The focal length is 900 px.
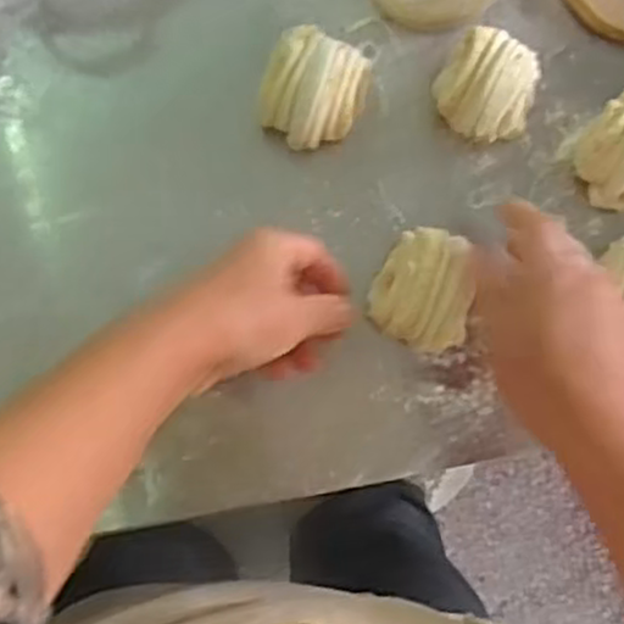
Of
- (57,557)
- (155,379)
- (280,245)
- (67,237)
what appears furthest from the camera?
(67,237)

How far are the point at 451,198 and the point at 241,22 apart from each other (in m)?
0.175

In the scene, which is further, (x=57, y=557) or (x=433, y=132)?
(x=433, y=132)

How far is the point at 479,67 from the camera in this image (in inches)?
20.32

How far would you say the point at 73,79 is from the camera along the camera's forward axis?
1.818 ft

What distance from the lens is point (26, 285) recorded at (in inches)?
21.69

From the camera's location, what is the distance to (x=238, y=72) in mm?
560

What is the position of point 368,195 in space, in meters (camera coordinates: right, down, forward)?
(0.036, -0.074, 0.565)

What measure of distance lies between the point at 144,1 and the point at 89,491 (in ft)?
1.062

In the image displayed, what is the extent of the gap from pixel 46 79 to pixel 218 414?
0.231 metres

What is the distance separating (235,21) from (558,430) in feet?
1.066

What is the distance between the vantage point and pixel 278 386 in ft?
1.827

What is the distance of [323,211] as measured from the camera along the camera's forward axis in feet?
1.848

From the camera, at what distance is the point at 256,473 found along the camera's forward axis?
0.558 meters

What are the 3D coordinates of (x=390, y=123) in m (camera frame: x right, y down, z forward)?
(0.051, -0.122, 0.570)

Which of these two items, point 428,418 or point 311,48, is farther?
point 428,418

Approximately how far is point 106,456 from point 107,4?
1.013 ft

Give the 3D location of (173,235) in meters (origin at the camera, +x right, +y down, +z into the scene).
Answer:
(-0.085, -0.047, 0.558)

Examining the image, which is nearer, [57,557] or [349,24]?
[57,557]

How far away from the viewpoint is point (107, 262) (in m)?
0.554

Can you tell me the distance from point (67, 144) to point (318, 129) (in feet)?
0.509

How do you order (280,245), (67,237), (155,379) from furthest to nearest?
(67,237) → (280,245) → (155,379)

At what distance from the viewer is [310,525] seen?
115.4 centimetres
